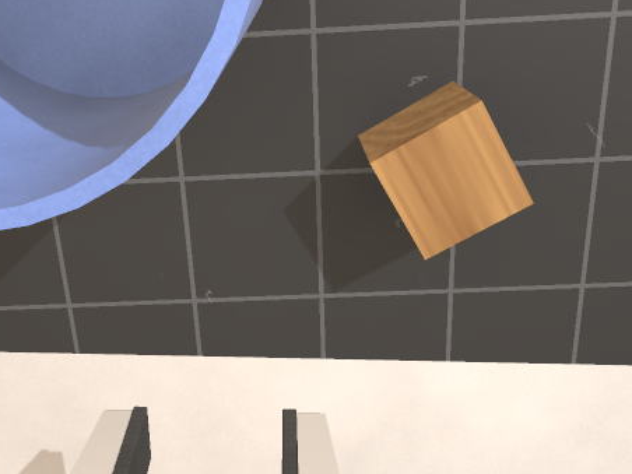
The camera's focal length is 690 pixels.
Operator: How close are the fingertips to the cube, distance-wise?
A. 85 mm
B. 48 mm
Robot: A.
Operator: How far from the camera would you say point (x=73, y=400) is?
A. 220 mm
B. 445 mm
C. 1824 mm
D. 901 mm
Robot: A.
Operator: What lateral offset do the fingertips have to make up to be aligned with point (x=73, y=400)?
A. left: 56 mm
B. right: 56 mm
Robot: A.
